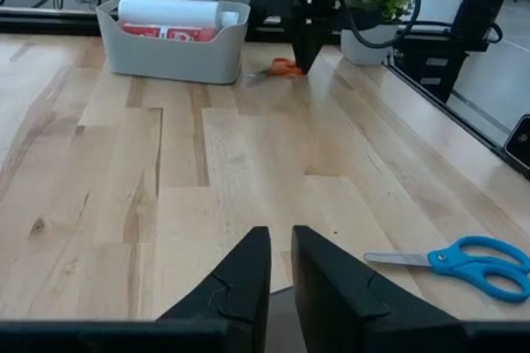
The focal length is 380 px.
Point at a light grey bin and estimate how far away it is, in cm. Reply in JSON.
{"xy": [156, 58], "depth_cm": 50.3}
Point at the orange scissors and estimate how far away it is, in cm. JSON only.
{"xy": [284, 68], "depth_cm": 57.2}
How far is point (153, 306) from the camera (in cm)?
21.8
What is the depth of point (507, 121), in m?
2.27
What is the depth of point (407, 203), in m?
0.32
